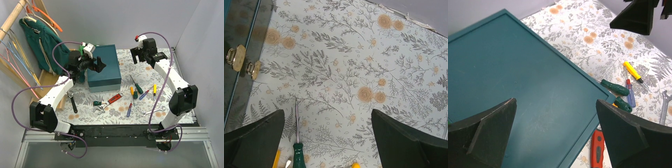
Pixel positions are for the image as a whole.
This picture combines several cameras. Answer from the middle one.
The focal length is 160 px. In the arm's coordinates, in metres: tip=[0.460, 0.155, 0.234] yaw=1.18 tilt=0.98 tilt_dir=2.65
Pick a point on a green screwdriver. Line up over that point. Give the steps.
Green screwdriver: pixel (299, 164)
Going straight down, the gripper lands at: (314, 110)
Error right in the image: about -0.032 m
Error up in the image: about -0.115 m
Image right, in the arm's axes = (cos(yaw), sin(yaw)) = (cos(1.18), sin(1.18)) = (0.381, 0.925)
Image up, in the arm's axes = (-sin(yaw), cos(yaw)) = (-0.925, 0.381)
Move = error right * image right + error up * image up = -0.032 * (0.381, 0.925) + (-0.115) * (-0.925, 0.381) = (0.094, -0.073) m
New position = tip + move = (0.460, 0.155) + (0.094, -0.073) = (0.554, 0.082) m
Length of the move = sqrt(0.094^2 + (-0.073)^2) = 0.119 m
Lined up before moving (within 0.02 m)? 0.119 >= 0.02, so no
